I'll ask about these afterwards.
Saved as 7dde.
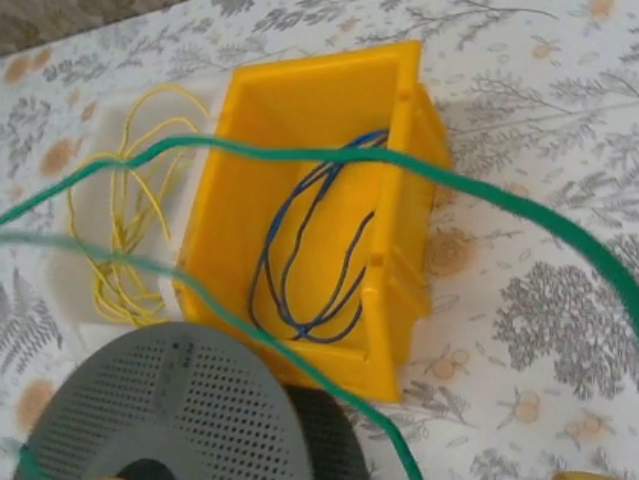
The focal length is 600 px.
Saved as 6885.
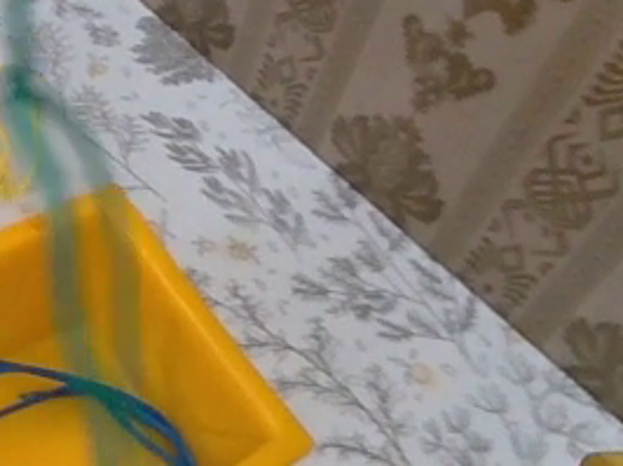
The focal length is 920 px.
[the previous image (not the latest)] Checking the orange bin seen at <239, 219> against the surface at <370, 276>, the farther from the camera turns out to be the orange bin seen at <239, 219>.
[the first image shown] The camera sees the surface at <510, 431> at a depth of 284 mm.
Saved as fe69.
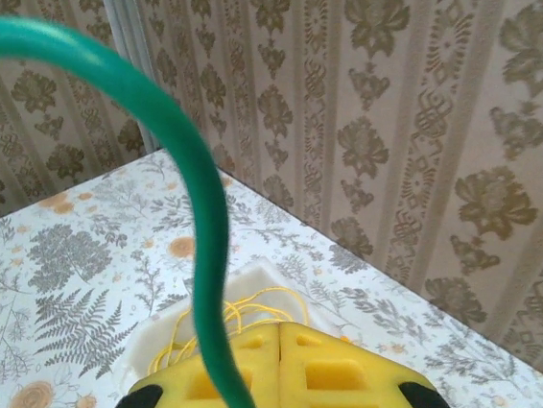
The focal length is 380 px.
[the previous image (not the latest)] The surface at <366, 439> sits 394 mm from the camera.
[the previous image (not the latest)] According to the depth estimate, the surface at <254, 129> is 482 mm from the camera.
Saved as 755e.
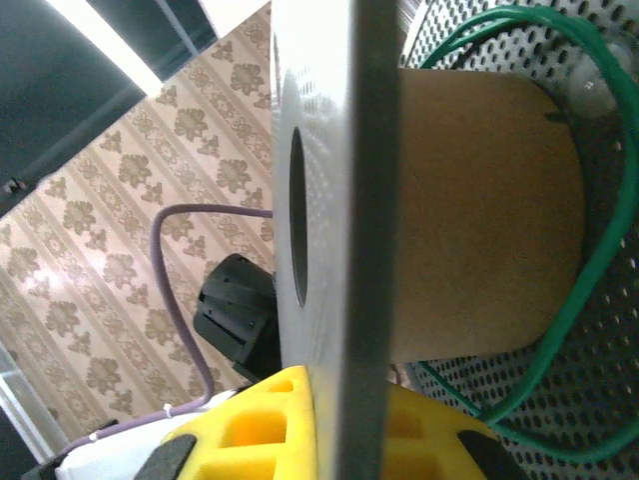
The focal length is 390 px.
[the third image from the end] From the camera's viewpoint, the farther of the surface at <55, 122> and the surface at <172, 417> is the surface at <55, 122>.
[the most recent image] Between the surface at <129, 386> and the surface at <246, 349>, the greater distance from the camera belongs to the surface at <129, 386>.
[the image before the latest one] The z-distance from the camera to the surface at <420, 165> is 363 mm.
